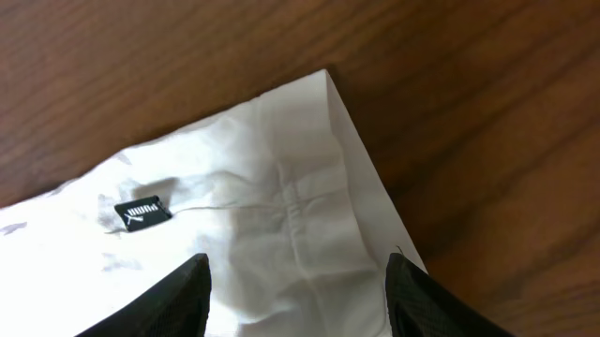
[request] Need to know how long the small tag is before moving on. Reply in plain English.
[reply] The estimate for the length of the small tag is 0.016 meters.
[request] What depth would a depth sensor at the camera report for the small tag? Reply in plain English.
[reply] The small tag sits 0.114 meters from the camera.
